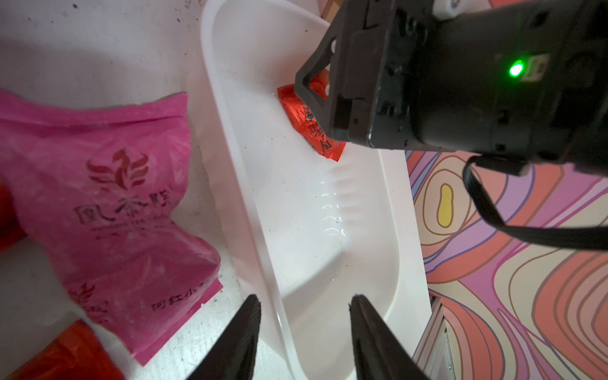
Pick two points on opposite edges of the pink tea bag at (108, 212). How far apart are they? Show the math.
True size ~ 12.4 cm
Edges: (88, 110), (138, 361)
Apparent size = sqrt((138 - 88)**2 + (361 - 110)**2) = 256 px
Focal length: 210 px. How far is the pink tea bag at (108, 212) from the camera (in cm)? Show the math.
Depth = focal length * true size / apparent size = 210 * 12.4 / 256 = 10.2 cm
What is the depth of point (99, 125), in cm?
11.0
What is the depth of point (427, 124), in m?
0.107
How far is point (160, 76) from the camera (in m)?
0.141
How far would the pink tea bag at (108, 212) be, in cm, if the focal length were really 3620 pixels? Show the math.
Depth = focal length * true size / apparent size = 3620 * 12.4 / 256 = 175.3 cm
